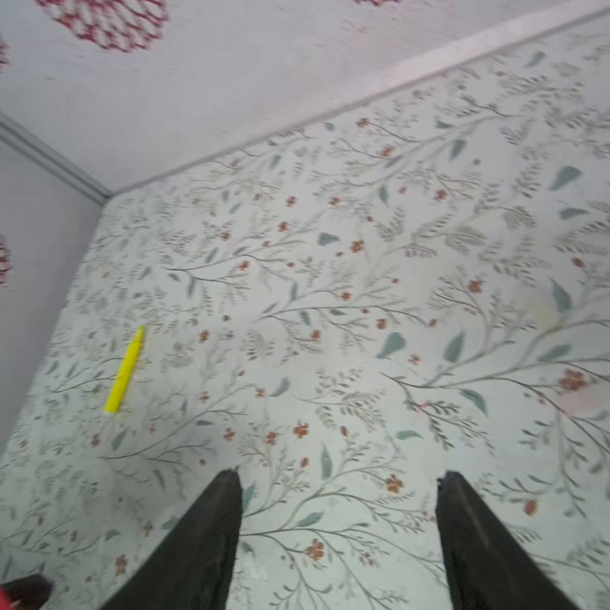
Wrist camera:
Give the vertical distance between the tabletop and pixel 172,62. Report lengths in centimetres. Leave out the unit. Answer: 13.5
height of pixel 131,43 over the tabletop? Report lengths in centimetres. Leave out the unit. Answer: 17.9
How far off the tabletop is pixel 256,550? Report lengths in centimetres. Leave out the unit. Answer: 0.0
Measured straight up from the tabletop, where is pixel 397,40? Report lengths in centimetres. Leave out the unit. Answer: 3.5
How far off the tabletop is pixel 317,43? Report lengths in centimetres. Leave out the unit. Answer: 7.3
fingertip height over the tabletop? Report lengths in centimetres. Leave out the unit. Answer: 22.0
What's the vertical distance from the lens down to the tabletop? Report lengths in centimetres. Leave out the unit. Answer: 31.6
